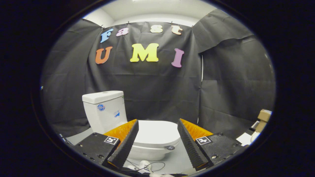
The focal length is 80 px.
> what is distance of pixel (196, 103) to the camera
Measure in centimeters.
about 106.1 centimeters
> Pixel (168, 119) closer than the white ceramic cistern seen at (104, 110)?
no
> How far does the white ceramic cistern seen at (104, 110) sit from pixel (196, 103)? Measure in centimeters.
about 110.6 centimeters
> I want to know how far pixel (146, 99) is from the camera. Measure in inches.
about 43.9 inches
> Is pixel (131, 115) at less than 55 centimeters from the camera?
no
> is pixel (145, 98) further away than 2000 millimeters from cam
no
